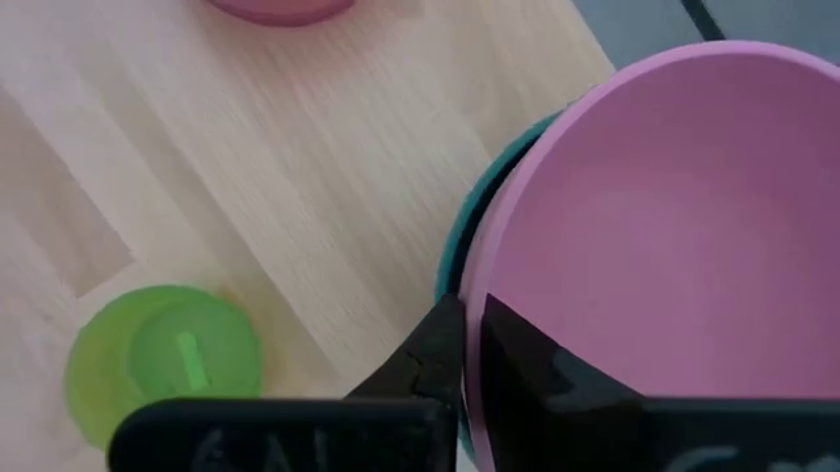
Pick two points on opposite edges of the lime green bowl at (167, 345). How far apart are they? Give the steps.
Actual span ~ 12.0 cm
Edge pixels: (65, 388), (250, 324)
Apparent span = sqrt((250 - 65)**2 + (388 - 324)**2) = 196 px
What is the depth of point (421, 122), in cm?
19.1
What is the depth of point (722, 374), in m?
0.14
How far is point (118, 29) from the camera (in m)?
0.17
